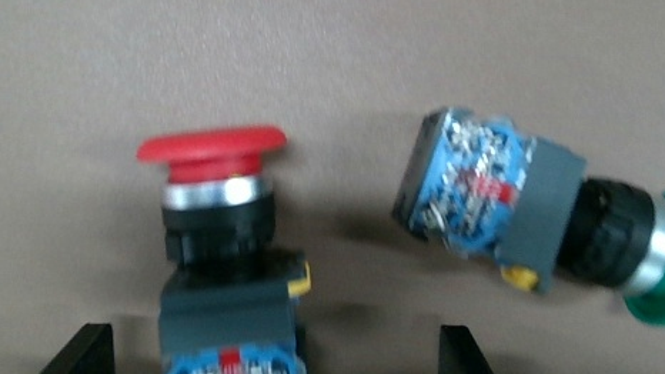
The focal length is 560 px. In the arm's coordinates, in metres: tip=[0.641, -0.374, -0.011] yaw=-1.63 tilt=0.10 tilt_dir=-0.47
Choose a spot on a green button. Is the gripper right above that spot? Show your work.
Green button: at (551, 216)
Spot straight below the gripper: (277, 338)
Gap right in the picture ≈ 0.073 m
Gap up in the picture ≈ 0.037 m
Picture right, in the arm's axes = (cos(yaw), sin(yaw)) = (cos(-1.63), sin(-1.63)) = (-0.059, -0.998)
Picture up, in the arm's axes = (-sin(yaw), cos(yaw)) = (0.998, -0.059)
Move = gap right × picture right + gap up × picture up = 0.073 × (-0.059, -0.998) + 0.037 × (0.998, -0.059) = (0.033, -0.075) m
Goal = tip + move = (0.641, -0.374) + (0.033, -0.075) = (0.674, -0.449) m
Distance to move = √(0.033² + (-0.075)²) = 0.082 m
Lined up (within 0.02 m)? 0.082 ≥ 0.02, so no
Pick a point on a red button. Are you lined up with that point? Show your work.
Red button: at (226, 280)
Spot straight below the gripper: (277, 338)
Gap right in the picture ≈ -0.012 m
Gap up in the picture ≈ 0.023 m
Picture right, in the arm's axes = (cos(yaw), sin(yaw)) = (cos(-1.63), sin(-1.63)) = (-0.059, -0.998)
Picture up, in the arm's axes = (-sin(yaw), cos(yaw)) = (0.998, -0.059)
Move = gap right × picture right + gap up × picture up = -0.012 × (-0.059, -0.998) + 0.023 × (0.998, -0.059) = (0.024, 0.011) m
Goal = tip + move = (0.641, -0.374) + (0.024, 0.011) = (0.665, -0.363) m
Distance to move = √(0.024² + 0.011²) = 0.026 m
Lined up (within 0.02 m)? 0.026 ≥ 0.02, so no
